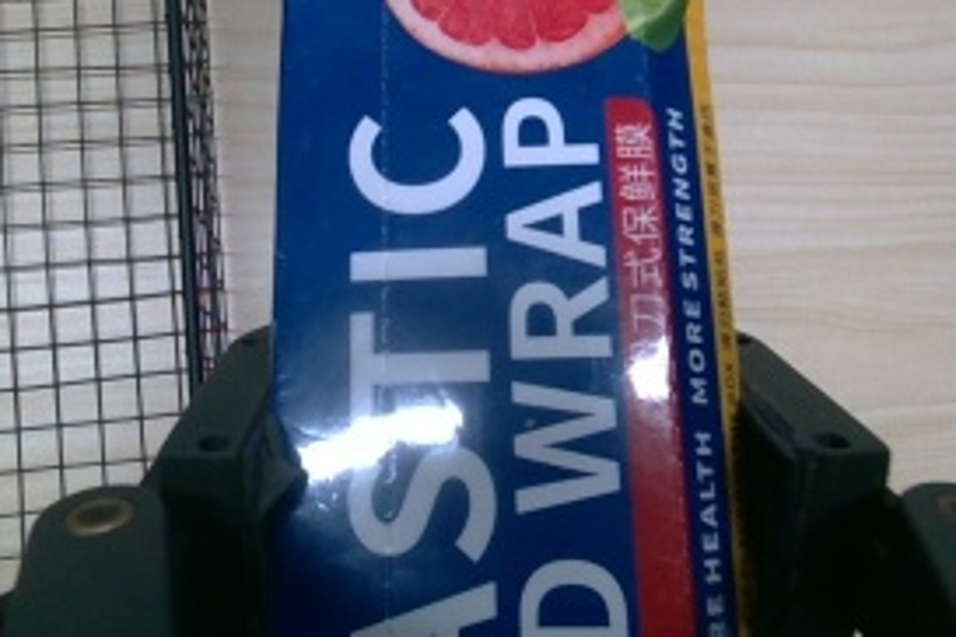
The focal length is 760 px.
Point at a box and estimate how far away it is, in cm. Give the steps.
Position in the image: (506, 568)
Opposite edges: (278, 329), (730, 329)
Size in pixels = 730 - 278 = 452 px
Physical size: about 4.9 cm
Distance = focal length * physical size / size in pixels = 760 * 4.9 / 452 = 8.2 cm
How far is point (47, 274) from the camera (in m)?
0.243
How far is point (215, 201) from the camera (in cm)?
24.9
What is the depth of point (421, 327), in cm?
8.1
